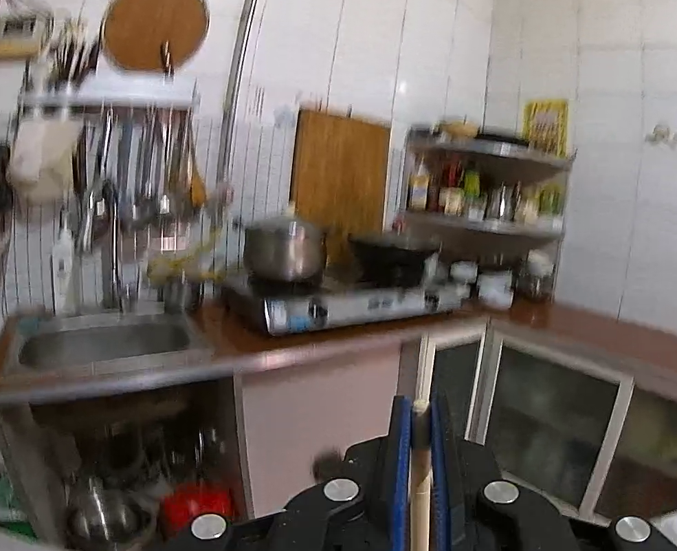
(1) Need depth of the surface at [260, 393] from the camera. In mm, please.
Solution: About 985 mm.
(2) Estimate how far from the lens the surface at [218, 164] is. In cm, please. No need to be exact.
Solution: About 136 cm.
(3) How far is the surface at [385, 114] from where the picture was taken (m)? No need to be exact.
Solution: About 1.71 m.
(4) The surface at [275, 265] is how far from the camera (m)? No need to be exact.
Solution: About 1.15 m.
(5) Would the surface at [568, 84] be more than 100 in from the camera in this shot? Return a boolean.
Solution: False
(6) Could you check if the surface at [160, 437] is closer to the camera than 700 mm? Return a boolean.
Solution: False
